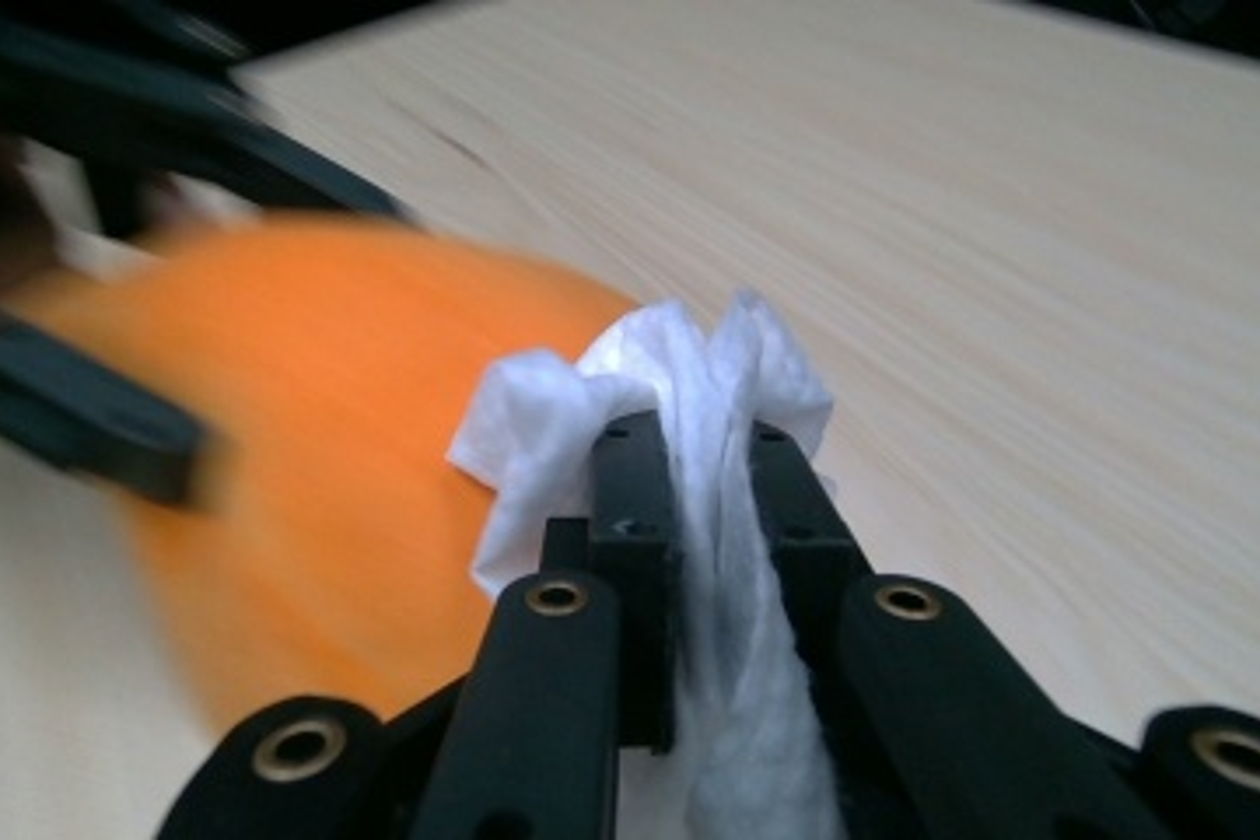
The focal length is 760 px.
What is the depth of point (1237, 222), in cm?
29.1
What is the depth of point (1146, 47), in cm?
40.0
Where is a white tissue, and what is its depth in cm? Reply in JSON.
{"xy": [743, 778], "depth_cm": 6.9}
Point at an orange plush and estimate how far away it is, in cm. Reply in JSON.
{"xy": [316, 327], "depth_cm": 11.3}
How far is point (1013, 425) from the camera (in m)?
0.231
